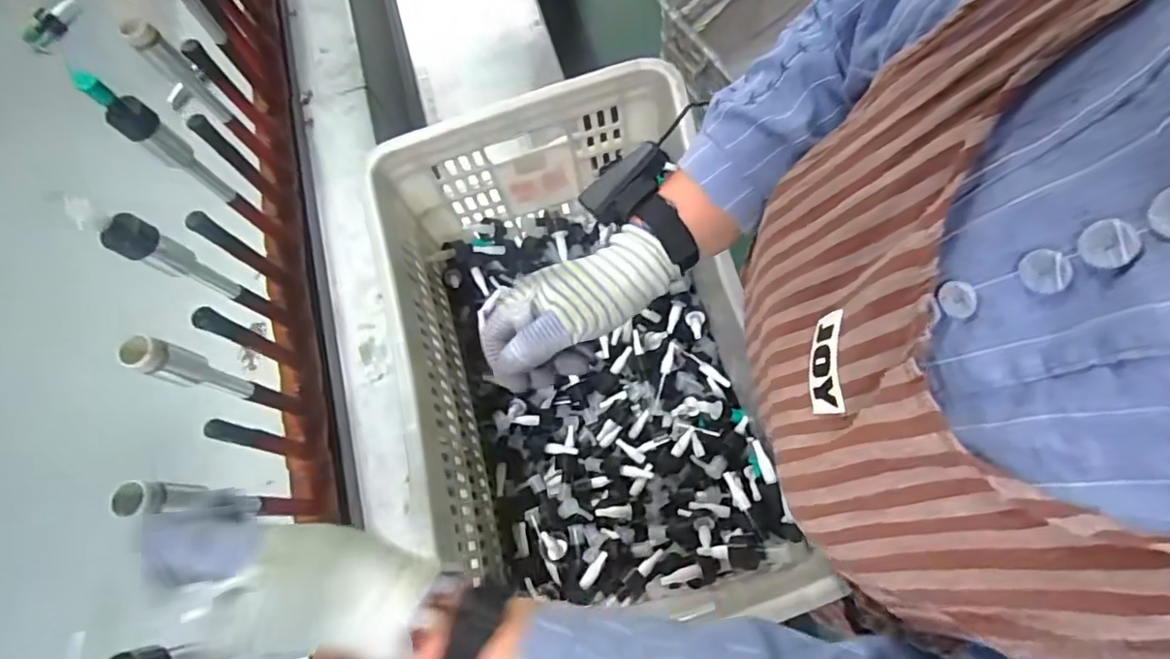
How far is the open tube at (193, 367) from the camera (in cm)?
45.1
